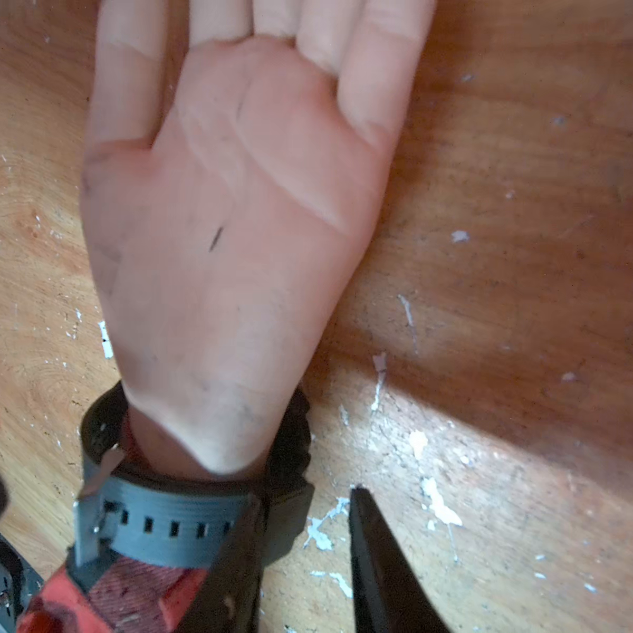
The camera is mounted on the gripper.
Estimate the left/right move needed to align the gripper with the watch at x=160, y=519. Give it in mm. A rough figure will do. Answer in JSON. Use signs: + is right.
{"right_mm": -44}
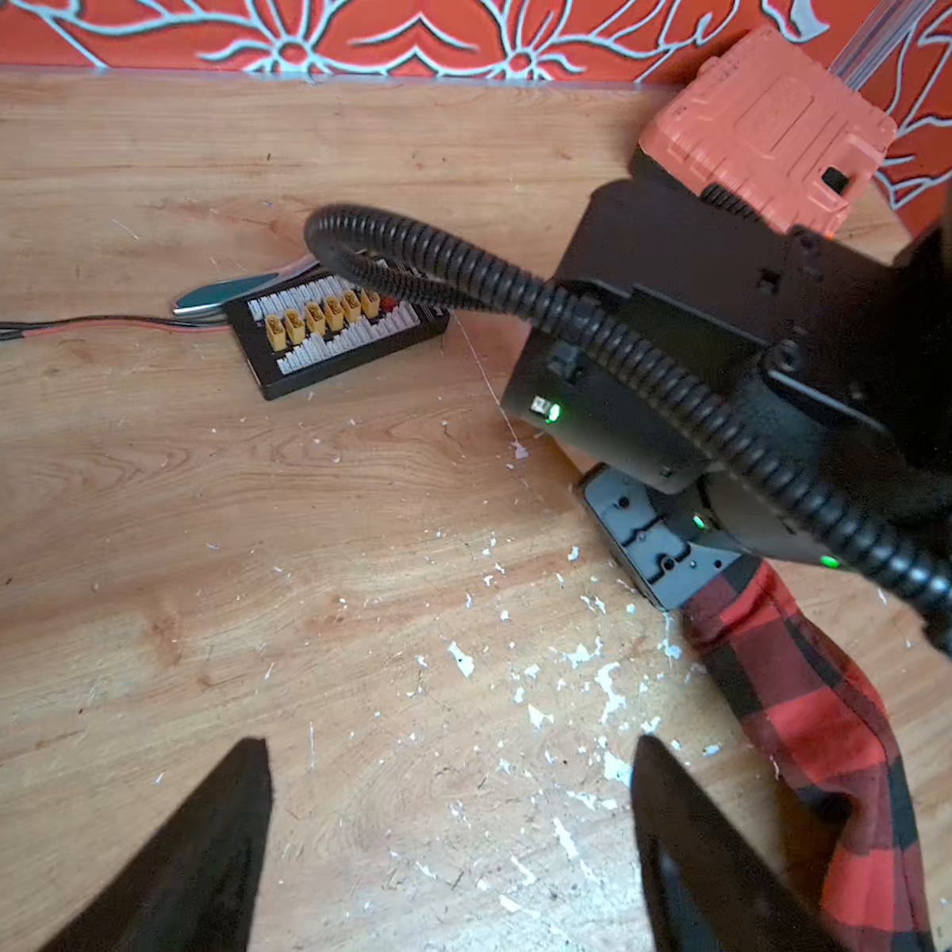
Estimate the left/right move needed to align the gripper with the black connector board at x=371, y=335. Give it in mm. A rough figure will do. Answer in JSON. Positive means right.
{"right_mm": -52}
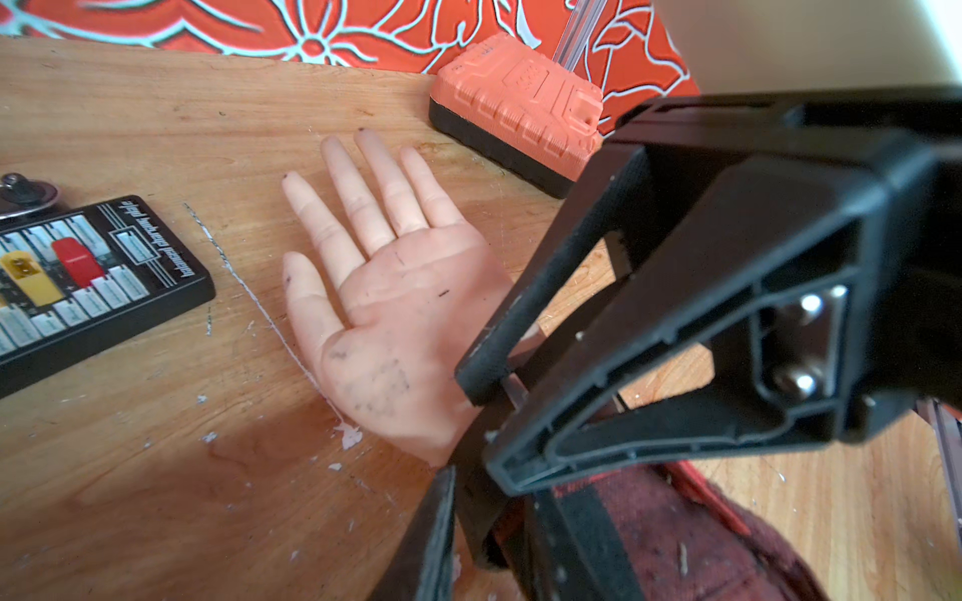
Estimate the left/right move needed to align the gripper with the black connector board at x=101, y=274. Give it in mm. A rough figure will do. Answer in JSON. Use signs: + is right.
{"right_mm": -177}
